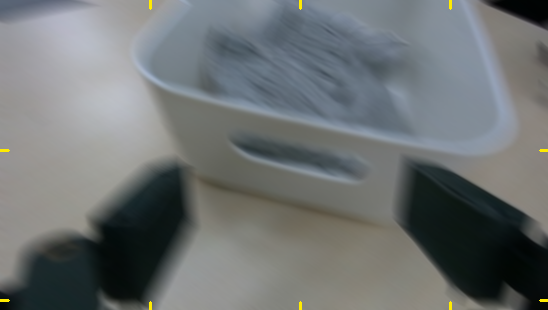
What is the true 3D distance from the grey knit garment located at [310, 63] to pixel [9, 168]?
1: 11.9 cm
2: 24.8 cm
2
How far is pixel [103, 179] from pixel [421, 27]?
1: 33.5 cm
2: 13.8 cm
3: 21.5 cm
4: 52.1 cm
1
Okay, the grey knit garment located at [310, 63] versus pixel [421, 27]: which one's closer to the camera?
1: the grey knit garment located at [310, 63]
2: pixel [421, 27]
1
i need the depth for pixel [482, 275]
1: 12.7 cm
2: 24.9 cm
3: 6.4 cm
3
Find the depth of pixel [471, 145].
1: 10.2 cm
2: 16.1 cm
2
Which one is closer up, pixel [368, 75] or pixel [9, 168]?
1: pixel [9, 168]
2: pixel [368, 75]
1
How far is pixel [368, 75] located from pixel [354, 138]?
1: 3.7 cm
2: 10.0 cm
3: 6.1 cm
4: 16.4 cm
4
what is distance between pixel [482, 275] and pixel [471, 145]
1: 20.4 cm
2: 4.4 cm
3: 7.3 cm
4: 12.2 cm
4
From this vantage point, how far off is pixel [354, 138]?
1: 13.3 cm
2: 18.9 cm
1
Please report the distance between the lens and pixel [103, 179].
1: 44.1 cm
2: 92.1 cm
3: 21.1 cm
3
